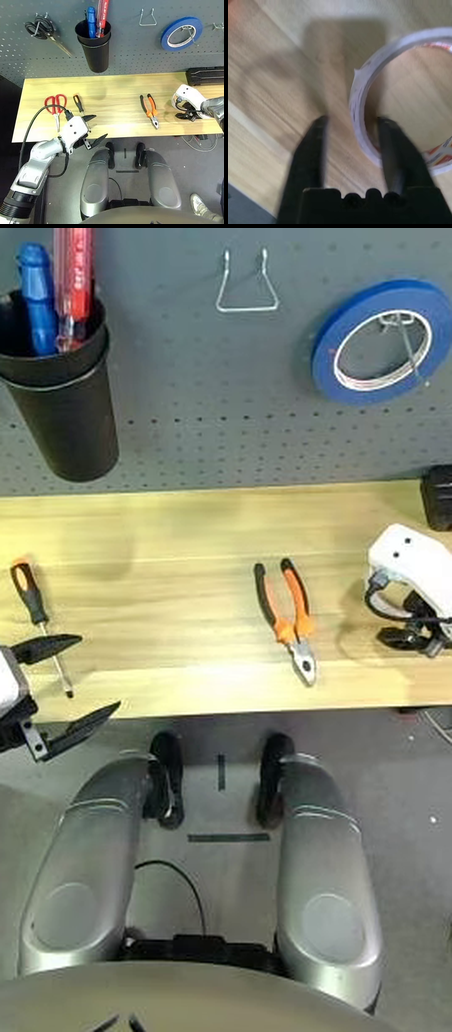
Prompt: Camera distance of the white tape roll at (358, 108)?
Response: Approx. 10.2 centimeters

Prompt: farther from camera: pixel (309, 179) than pixel (297, 85)? Write 1 for yes and 0 for no.
Response: 0

Prompt: Range to pixel (396, 27)?
Response: Approx. 10.1 centimeters

Prompt: What's the straight distance from pixel (302, 25) over to pixel (269, 134)?
Response: Approx. 7.0 centimeters

